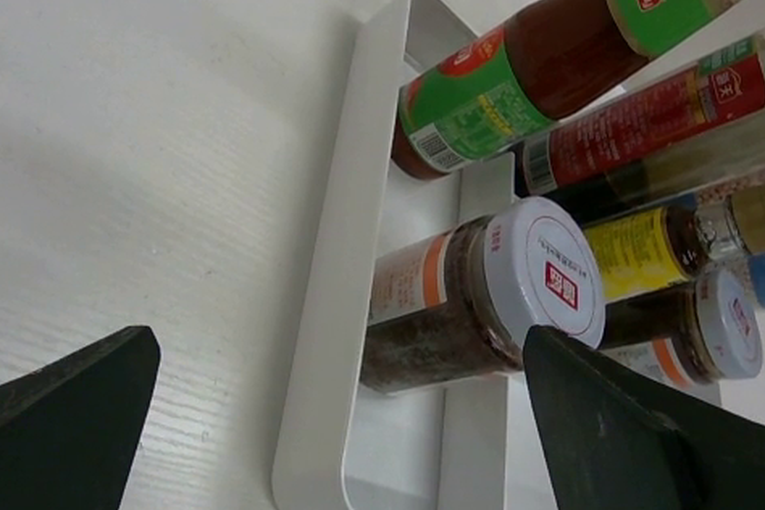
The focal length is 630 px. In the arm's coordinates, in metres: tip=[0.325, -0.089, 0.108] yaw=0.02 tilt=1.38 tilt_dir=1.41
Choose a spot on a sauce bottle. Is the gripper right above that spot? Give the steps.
Sauce bottle: at (568, 47)
Spot straight below the gripper: (154, 406)
Gap right in the picture ≈ 0.105 m
Gap up in the picture ≈ 0.144 m
Picture right, in the arm's axes = (cos(yaw), sin(yaw)) = (cos(0.02), sin(0.02)) = (1.000, 0.020)
Picture up, in the arm's axes = (-sin(yaw), cos(yaw)) = (-0.020, 1.000)
Move = gap right × picture right + gap up × picture up = 0.105 × (1.000, 0.020) + 0.144 × (-0.020, 1.000) = (0.102, 0.146) m
Goal = tip + move = (0.325, -0.089) + (0.102, 0.146) = (0.427, 0.057) m
Length of the move = √(0.102² + 0.146²) = 0.178 m
Lined up (within 0.02 m)? 0.178 ≥ 0.02, so no
